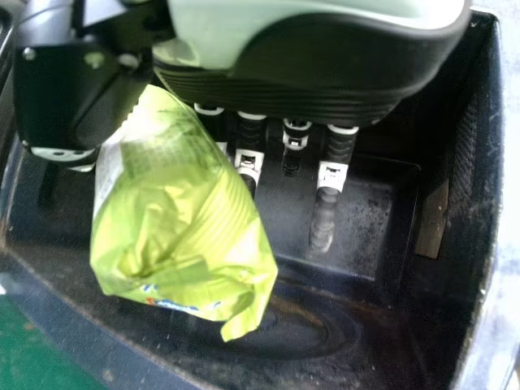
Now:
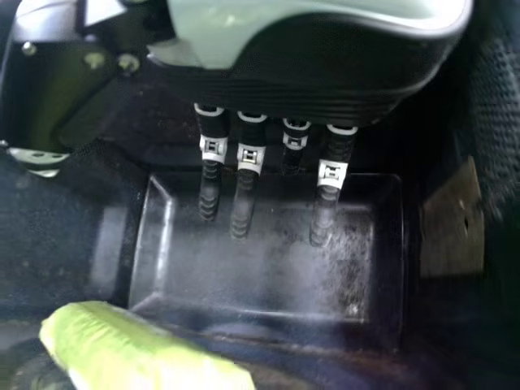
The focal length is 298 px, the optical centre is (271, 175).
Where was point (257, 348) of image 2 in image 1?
[284, 285]
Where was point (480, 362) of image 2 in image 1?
[423, 319]
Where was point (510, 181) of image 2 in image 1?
[458, 206]
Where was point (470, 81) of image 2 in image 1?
[459, 126]
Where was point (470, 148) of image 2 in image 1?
[450, 170]
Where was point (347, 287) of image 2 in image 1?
[362, 249]
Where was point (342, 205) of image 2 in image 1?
[370, 182]
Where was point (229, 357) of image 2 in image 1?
hidden
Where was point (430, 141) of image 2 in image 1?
[437, 152]
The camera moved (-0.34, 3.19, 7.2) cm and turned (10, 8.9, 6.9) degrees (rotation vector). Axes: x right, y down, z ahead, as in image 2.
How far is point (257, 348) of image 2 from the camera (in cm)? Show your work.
Same point in image 1: (284, 285)
Lens distortion: too large to triangulate
Depth by eye ≈ 25.8 cm
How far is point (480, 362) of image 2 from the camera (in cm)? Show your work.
Same point in image 1: (423, 319)
Lens distortion: too large to triangulate
Depth by eye ≈ 9.2 cm
